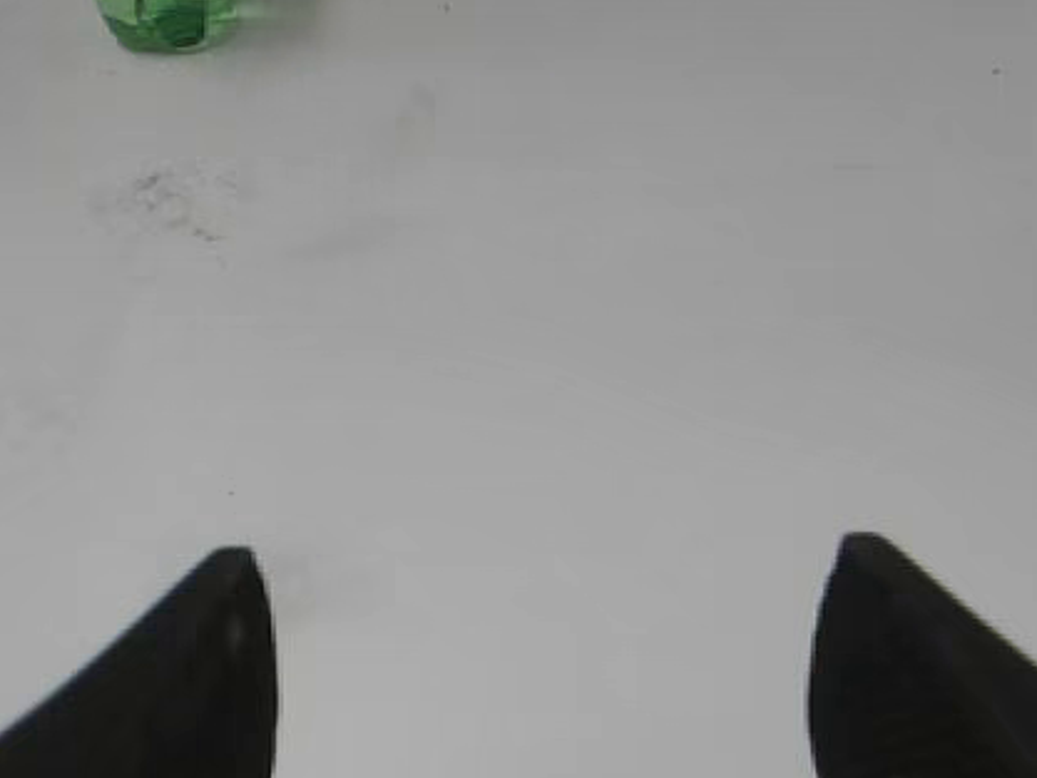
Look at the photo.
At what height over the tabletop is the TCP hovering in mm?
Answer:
224
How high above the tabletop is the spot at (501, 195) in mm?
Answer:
0
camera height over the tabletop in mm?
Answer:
337
